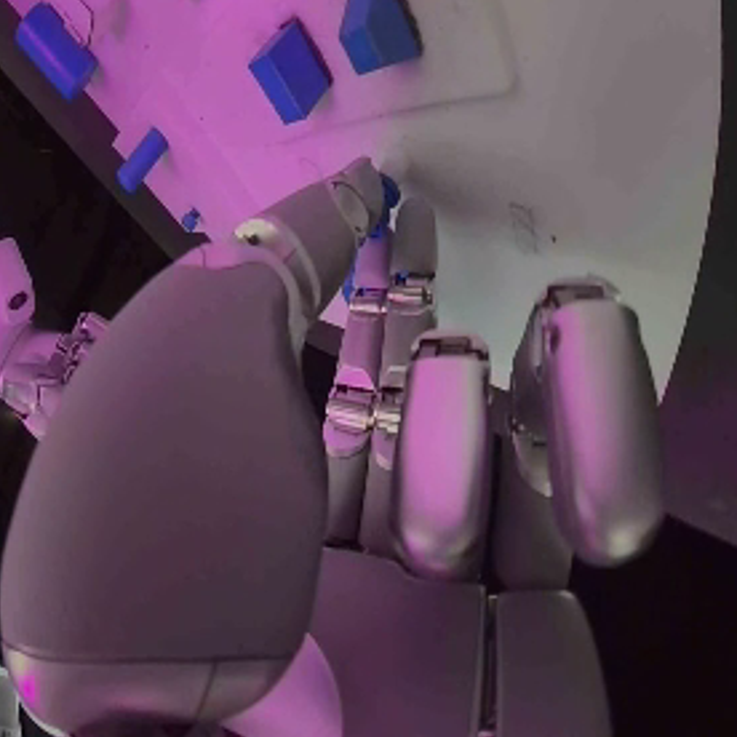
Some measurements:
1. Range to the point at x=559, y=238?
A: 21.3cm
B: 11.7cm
B
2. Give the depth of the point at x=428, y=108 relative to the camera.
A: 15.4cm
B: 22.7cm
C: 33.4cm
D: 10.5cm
D
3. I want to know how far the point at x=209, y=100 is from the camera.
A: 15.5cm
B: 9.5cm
A
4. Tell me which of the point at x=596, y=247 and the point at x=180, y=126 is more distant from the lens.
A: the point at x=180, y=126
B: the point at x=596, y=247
A
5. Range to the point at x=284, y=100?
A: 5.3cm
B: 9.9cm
B
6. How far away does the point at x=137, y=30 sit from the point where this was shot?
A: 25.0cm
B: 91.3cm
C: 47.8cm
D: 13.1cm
D
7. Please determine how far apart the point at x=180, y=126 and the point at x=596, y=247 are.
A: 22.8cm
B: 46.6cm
A
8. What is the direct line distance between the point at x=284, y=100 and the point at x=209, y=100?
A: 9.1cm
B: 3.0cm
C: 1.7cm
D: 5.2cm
A
